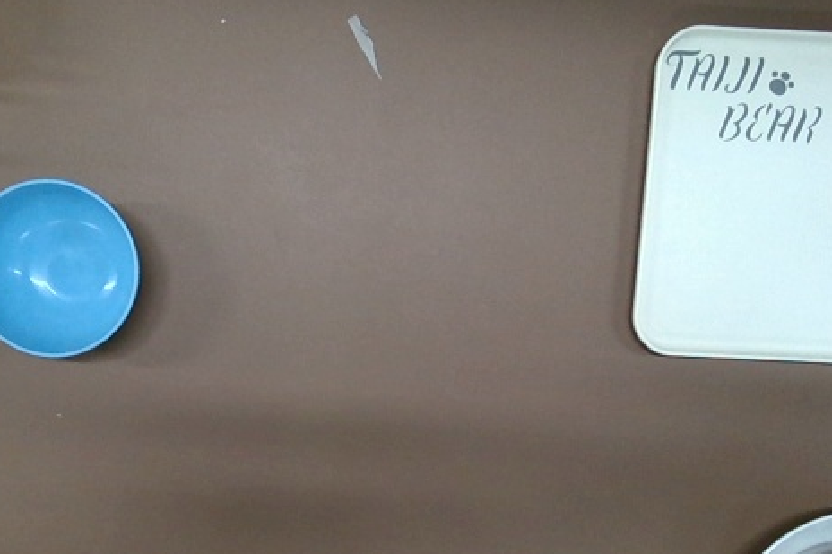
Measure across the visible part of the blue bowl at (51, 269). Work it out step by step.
Actual size ≈ 13.5 cm
Opposite edges: (51, 180), (51, 355)
Size in pixels = 355 - 180 = 175 px
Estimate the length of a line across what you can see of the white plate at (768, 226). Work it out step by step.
Actual size ≈ 26.1 cm
Opposite edges: (764, 357), (779, 31)
Size in pixels = √((779 - 764)² + (357 - 31)²) = 326 px
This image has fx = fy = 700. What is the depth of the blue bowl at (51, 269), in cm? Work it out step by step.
Depth = focal length · actual size / size in pixels = 700 · 13.5 / 175 = 54.0 cm
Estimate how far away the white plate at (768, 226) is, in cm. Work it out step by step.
Depth = focal length · actual size / size in pixels = 700 · 26.1 / 326 = 56.0 cm
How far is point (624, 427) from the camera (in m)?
0.591
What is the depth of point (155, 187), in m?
0.568
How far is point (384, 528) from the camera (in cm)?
60.1
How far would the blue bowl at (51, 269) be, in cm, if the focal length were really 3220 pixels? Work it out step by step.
Depth = focal length · actual size / size in pixels = 3220 · 13.5 / 175 = 248.4 cm
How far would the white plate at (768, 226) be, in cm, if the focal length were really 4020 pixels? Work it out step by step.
Depth = focal length · actual size / size in pixels = 4020 · 26.1 / 326 = 321.8 cm
